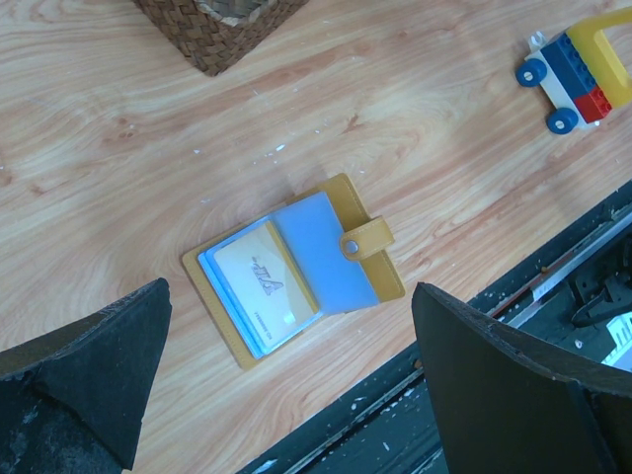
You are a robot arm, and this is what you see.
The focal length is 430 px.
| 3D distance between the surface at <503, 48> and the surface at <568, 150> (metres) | 0.14 |
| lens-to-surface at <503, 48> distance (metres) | 0.47 |
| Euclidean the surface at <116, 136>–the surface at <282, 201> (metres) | 0.14 |
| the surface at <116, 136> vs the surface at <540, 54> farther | surface at <540, 54> |
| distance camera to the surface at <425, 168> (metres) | 0.42 |
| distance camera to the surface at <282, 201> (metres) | 0.36 |
